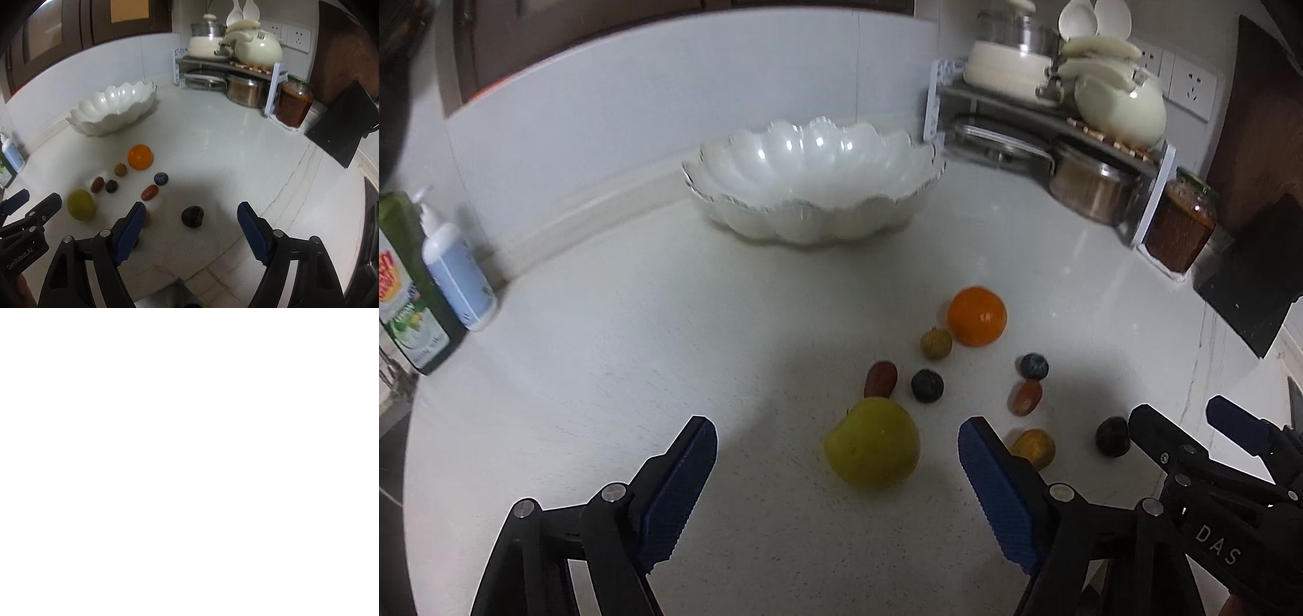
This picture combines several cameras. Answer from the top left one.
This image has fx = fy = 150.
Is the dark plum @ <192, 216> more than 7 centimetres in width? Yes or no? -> no
